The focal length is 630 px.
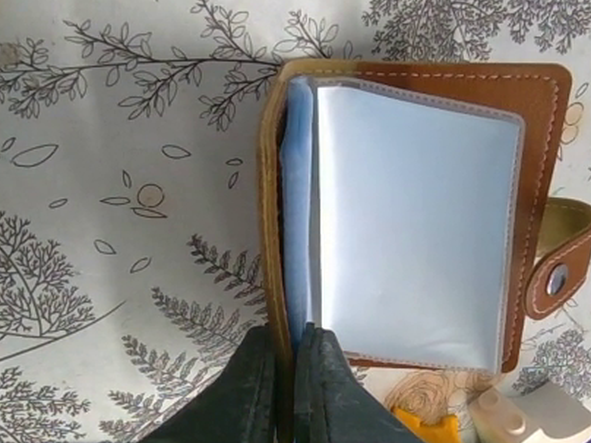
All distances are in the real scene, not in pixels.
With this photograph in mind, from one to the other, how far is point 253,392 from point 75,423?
12.2cm

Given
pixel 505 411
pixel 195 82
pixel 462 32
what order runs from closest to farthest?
pixel 195 82 < pixel 462 32 < pixel 505 411

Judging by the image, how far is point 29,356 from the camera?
0.586 feet

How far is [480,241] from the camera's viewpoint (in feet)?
0.54

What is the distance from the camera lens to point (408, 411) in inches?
10.69

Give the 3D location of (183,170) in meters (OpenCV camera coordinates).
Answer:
(-0.031, -0.014, 0.177)

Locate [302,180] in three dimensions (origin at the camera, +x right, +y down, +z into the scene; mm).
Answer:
(1, -8, 134)

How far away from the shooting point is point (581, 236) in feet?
0.59

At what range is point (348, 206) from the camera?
15.3 centimetres

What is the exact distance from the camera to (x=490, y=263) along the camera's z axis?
168mm

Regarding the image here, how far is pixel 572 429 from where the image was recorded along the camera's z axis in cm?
28.6

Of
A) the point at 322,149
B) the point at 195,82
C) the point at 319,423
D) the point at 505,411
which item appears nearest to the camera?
the point at 319,423

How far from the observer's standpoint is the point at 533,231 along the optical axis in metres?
0.17

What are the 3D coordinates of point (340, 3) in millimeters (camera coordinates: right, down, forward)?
(12, -60, 178)

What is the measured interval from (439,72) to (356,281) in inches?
2.38

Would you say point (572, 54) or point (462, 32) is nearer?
point (462, 32)

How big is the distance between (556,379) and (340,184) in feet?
0.74

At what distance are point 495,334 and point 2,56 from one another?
14.6 cm

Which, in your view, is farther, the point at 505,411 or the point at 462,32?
the point at 505,411

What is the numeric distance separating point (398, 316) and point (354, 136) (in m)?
0.05

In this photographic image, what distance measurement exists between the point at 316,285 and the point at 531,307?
0.07 metres

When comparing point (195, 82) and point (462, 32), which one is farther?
point (462, 32)

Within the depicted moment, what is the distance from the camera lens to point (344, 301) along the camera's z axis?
0.16 m
